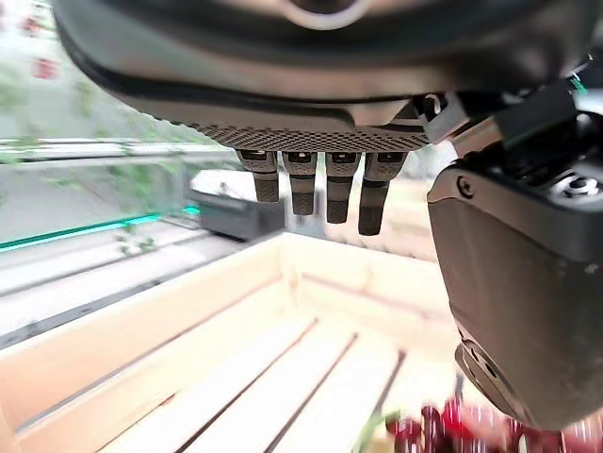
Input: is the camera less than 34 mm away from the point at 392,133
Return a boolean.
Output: false
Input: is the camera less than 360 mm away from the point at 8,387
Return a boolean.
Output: true
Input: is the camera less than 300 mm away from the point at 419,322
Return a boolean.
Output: false
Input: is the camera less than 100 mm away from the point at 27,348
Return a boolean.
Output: false
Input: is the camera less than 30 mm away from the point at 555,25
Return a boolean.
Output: false
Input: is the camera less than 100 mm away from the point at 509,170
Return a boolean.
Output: true
